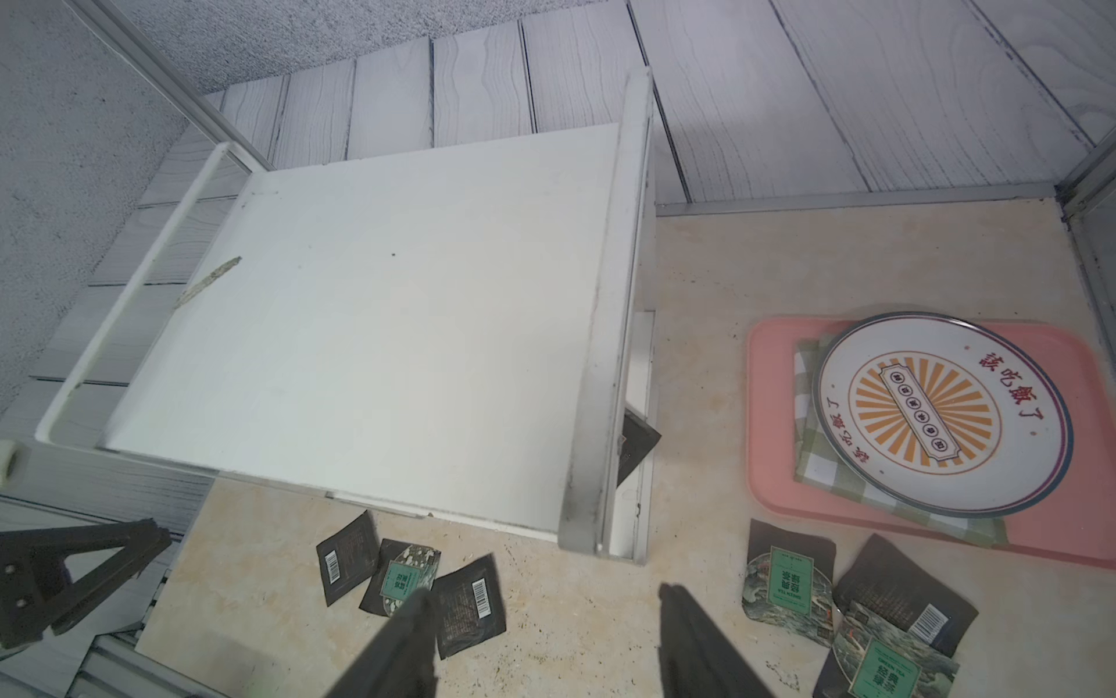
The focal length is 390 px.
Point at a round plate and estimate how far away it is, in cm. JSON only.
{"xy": [943, 413], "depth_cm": 38.8}
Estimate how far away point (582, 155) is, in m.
0.205
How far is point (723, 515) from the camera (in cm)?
41.9
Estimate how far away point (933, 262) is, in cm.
46.0
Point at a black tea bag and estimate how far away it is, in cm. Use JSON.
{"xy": [467, 592], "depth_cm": 45.5}
